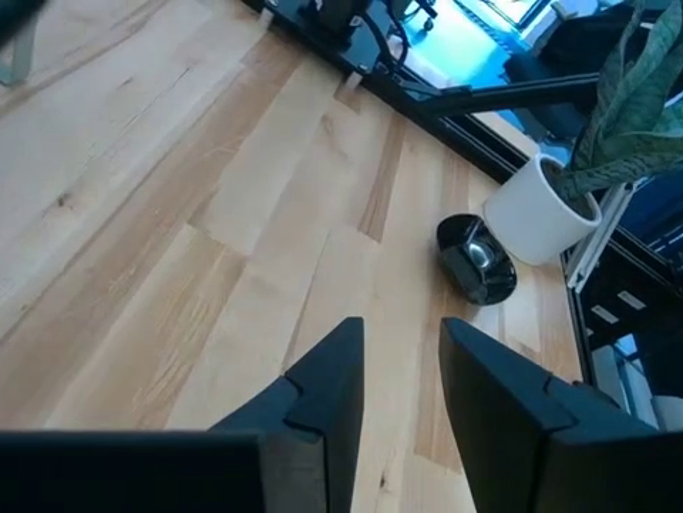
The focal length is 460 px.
Is the fingertip distance to the white pot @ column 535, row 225 shorter than 40 in?
Yes
Determine whether the green plant is positioned to the right of the gripper in the frame.
Yes
Along the gripper's axis, how far is the green plant ahead of the jaws? Answer in inches.
About 12 in
